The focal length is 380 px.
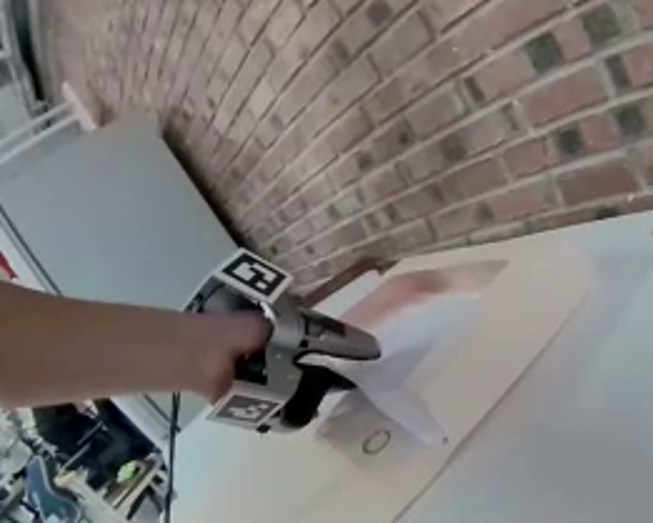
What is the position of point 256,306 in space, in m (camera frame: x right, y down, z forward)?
(-0.067, 0.041, 0.357)

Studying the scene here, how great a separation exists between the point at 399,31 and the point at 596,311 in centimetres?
50.3

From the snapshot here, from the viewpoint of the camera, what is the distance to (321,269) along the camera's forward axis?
1.106 metres

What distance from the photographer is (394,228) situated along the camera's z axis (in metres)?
0.815

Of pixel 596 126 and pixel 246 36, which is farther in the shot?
pixel 246 36

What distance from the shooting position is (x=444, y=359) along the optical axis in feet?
0.904

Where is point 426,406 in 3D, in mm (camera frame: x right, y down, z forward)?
(73, 105, 256)

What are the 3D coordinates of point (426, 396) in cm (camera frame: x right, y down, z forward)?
(7.3, 9.7, 25.8)

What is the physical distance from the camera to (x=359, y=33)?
618 mm

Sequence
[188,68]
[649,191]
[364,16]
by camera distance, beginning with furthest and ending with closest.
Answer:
[188,68] → [364,16] → [649,191]

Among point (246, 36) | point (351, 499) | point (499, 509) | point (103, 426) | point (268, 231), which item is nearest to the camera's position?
point (499, 509)

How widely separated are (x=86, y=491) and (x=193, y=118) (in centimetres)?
172.0

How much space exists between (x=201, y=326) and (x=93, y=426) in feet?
8.415

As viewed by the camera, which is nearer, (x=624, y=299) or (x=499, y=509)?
(x=499, y=509)

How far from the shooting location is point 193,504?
434 mm

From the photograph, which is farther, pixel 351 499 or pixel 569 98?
pixel 569 98

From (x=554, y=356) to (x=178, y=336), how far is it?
32.0 centimetres

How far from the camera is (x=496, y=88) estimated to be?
507mm

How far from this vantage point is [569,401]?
23.9 cm

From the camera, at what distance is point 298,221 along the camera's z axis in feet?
3.466

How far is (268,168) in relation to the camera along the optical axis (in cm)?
102.1

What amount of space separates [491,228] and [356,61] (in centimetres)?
37.7

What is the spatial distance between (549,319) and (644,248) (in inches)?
6.40
